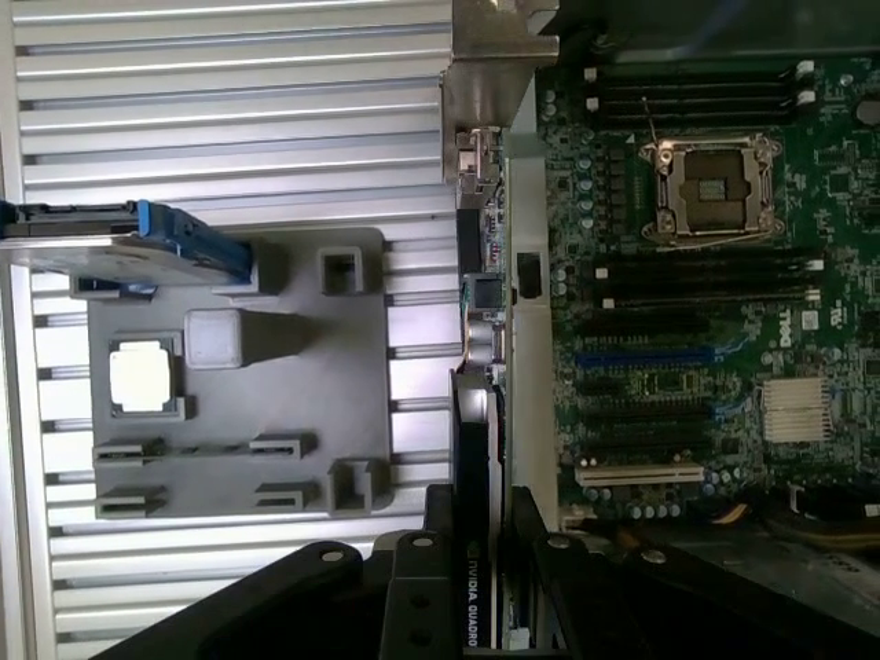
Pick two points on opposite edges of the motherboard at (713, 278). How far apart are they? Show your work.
Actual size ≈ 31.0 cm
Opposite edges: (708, 63), (720, 510)
Size in the image = √((720 − 708)² + (510 − 63)²) = 447 px
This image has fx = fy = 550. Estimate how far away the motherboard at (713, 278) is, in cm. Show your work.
Distance = focal length × actual size ÷ size in the image = 550 × 31.0 ÷ 447 = 38.1 cm
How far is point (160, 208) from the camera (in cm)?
24.0
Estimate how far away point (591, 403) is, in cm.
38.1
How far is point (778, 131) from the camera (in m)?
0.38
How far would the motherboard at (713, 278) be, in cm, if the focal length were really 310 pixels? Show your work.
Distance = focal length × actual size ÷ size in the image = 310 × 31.0 ÷ 447 = 21.5 cm
